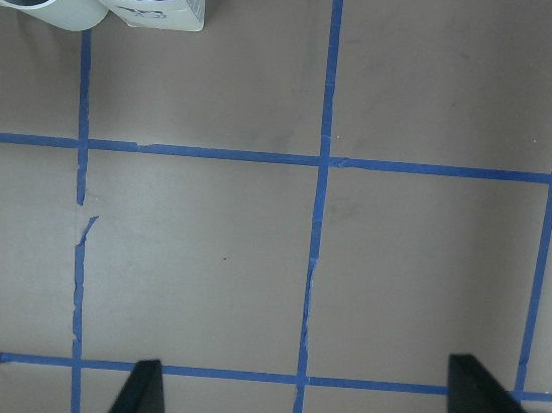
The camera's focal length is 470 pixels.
**Question:** What's the z-distance of the point at (x=398, y=60) from the camera? Answer in centimeters. Leave out the unit.
**Answer:** 45.9

**Question:** Along the viewing direction, how far away is the point at (x=478, y=267)? Answer in centimeters. Leave out the unit.
**Answer:** 49.6

**Question:** Please report the distance between the lens and the point at (x=369, y=32). Answer in centimeters. Leave out the unit.
**Answer:** 45.5

**Question:** How far away does the point at (x=549, y=333) sit from the point where this was shot? Answer in centimeters. Leave out the unit.
**Answer:** 51.0

